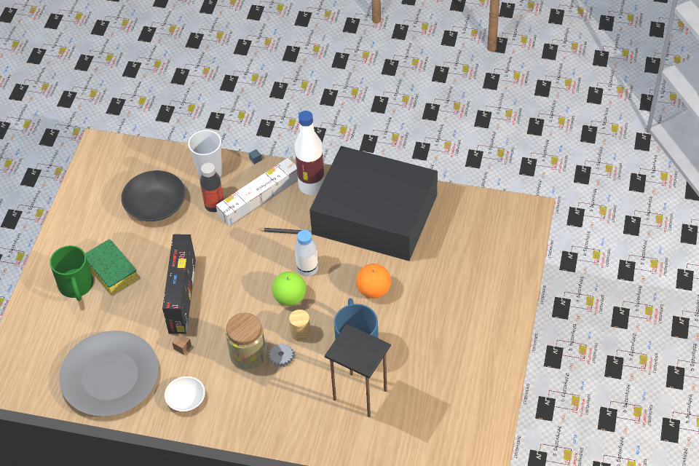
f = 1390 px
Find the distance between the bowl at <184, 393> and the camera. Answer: 2.81 metres
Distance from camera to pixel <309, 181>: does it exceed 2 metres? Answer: yep
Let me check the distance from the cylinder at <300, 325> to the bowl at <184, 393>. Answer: 0.27 metres
